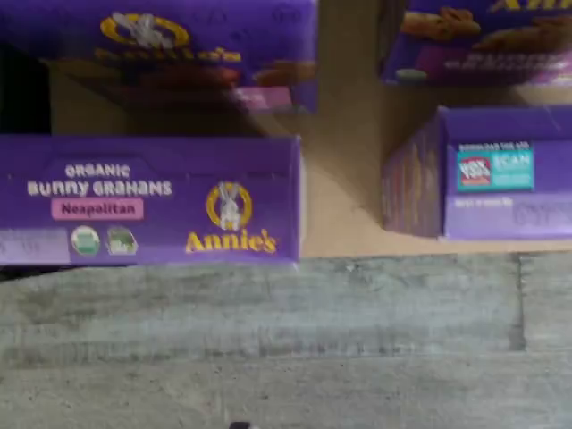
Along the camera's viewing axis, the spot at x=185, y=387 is 46.2 centimeters out.
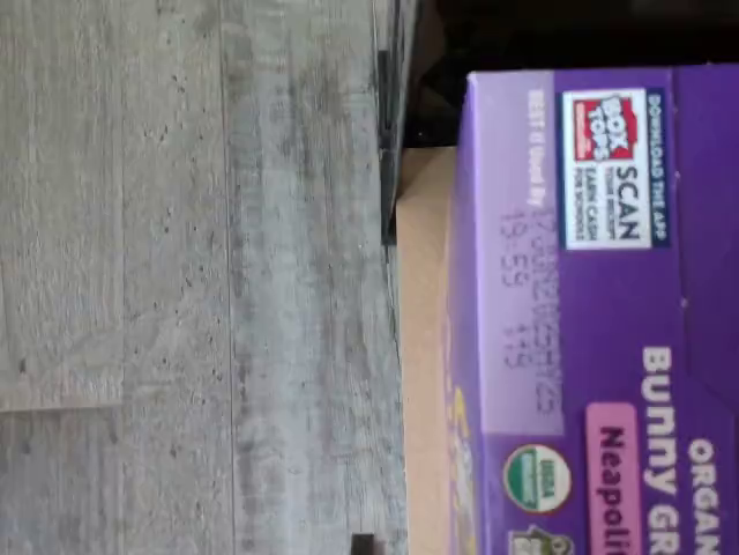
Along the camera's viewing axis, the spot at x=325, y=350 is 37.9 centimeters out.
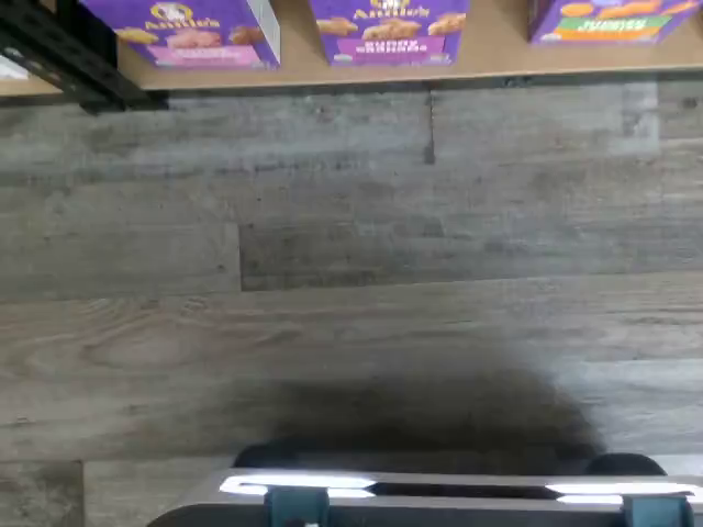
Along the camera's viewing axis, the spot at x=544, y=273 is 78.3 centimeters out.
